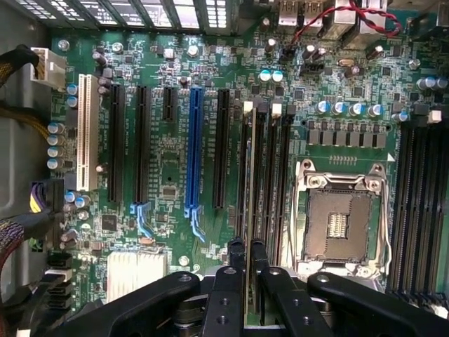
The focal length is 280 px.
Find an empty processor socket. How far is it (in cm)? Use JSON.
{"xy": [339, 222], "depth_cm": 21.8}
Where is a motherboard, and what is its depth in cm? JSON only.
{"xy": [168, 175], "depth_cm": 21.9}
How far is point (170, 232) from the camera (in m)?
0.221
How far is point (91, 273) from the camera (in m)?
0.225
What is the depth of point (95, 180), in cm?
21.3
